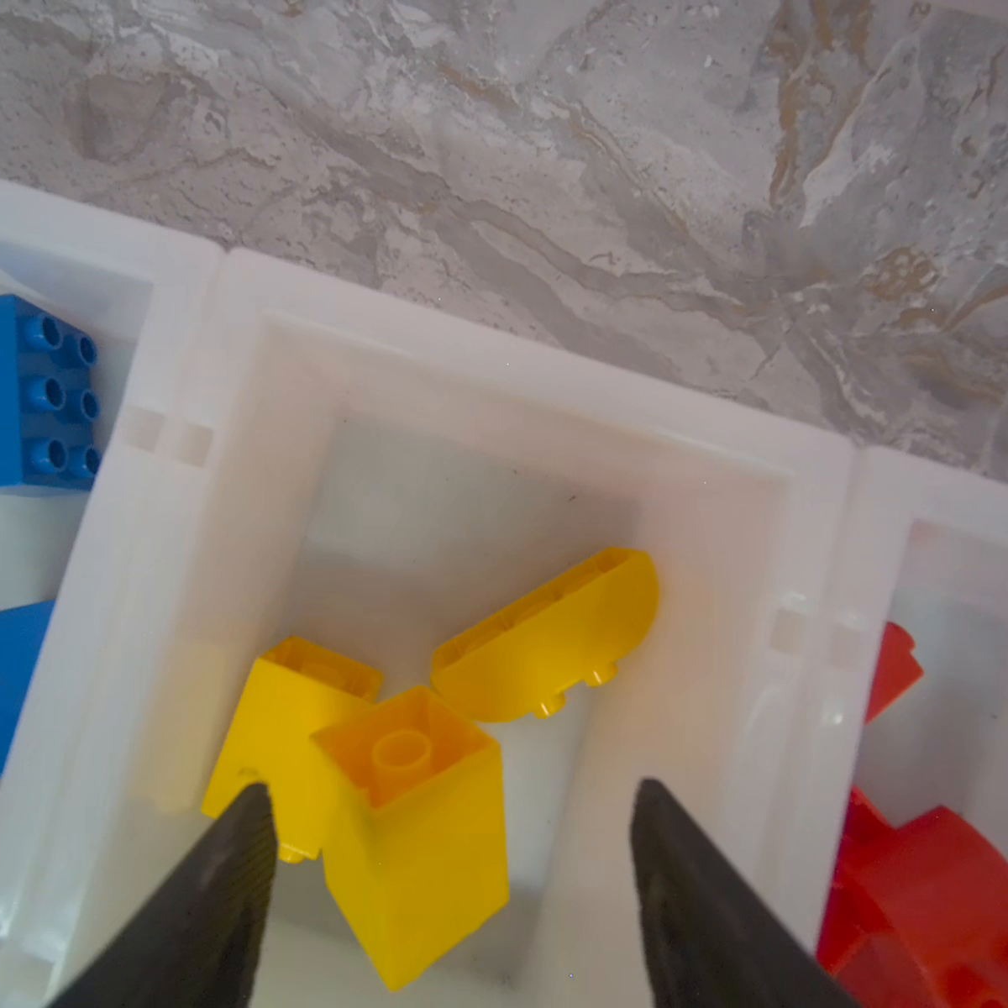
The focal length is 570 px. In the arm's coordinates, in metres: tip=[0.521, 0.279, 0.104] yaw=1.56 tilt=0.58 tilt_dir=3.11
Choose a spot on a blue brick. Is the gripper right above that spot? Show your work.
Blue brick: pixel (20, 401)
Spot straight below the gripper: (445, 761)
Gap right in the picture ≈ -0.112 m
Gap up in the picture ≈ 0.079 m
Picture right, in the arm's axes = (cos(yaw), sin(yaw)) = (cos(1.56), sin(1.56)) = (0.011, 1.000)
Picture up, in the arm's axes = (-sin(yaw), cos(yaw)) = (-1.000, 0.011)
Move = gap right · picture right + gap up · picture up = -0.112 · (0.011, 1.000) + 0.079 · (-1.000, 0.011) = (-0.080, -0.111) m
Target = tip + move = (0.521, 0.279) + (-0.080, -0.111) = (0.441, 0.168) m
Length of the move = √((-0.080)² + (-0.111)²) = 0.137 m
Lined up (within 0.02 m)? 0.137 ≥ 0.02, so no
